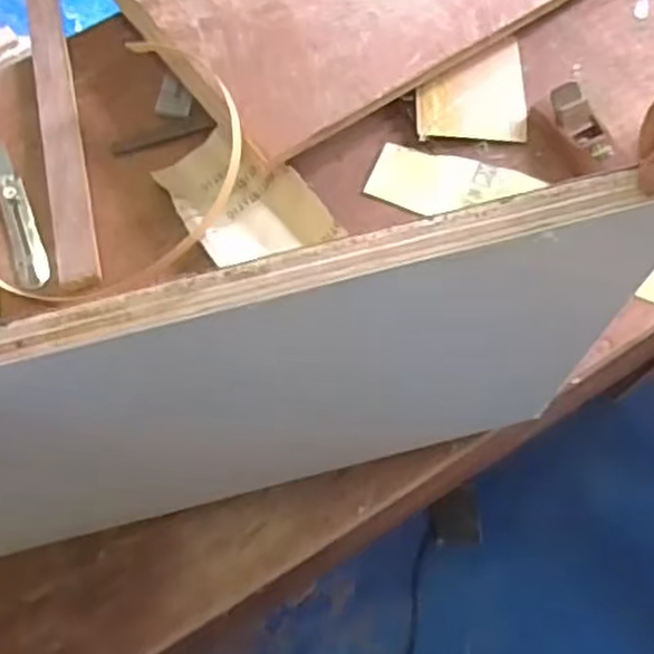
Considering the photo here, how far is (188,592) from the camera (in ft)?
2.145

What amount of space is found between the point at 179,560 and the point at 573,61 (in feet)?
2.081

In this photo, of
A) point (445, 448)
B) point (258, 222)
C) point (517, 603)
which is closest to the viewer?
point (445, 448)

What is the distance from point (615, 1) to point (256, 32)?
1.332 ft

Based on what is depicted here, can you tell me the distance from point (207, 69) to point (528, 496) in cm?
96.4

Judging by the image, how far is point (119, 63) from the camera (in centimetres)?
82.5

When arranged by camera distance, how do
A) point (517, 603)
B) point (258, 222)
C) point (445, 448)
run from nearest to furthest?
1. point (445, 448)
2. point (258, 222)
3. point (517, 603)

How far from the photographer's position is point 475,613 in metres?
1.381

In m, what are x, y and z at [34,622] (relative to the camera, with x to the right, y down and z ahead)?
(-0.232, 0.232, 0.627)

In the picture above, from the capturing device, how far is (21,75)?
2.725 ft

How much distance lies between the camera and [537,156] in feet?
2.611

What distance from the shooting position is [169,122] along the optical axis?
2.687 ft

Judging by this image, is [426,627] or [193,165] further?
[426,627]

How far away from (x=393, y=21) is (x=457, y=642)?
1022 mm

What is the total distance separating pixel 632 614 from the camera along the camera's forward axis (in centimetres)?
134.5

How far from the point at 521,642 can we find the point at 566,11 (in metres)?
0.984

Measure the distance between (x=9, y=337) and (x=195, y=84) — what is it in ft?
1.655

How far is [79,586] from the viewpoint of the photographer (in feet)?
2.117

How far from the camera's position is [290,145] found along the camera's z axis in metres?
0.736

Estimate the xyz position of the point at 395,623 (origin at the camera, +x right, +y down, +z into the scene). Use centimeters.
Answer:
(11.2, 49.3, 138.0)

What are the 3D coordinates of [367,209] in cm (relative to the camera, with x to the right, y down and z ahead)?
(3.9, -11.6, 77.3)

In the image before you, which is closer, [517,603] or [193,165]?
[193,165]

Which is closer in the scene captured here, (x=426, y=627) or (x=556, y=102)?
(x=556, y=102)
